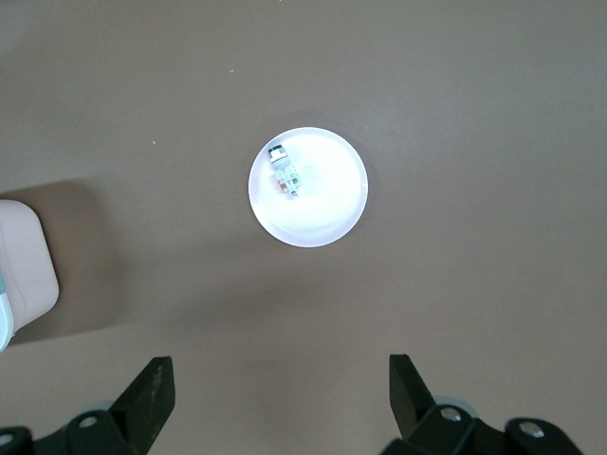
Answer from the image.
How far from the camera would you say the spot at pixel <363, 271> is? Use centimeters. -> Estimated at 59.7 centimeters.
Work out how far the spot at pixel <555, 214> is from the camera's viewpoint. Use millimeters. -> Roughly 573 millimeters.
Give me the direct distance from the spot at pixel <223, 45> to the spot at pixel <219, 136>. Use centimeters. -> Approximately 13.7 centimeters.
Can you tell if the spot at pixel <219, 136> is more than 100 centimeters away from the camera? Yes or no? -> No
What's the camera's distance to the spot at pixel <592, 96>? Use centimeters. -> 54.8 centimeters from the camera.
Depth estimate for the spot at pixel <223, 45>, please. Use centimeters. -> Maybe 55.8 centimeters.
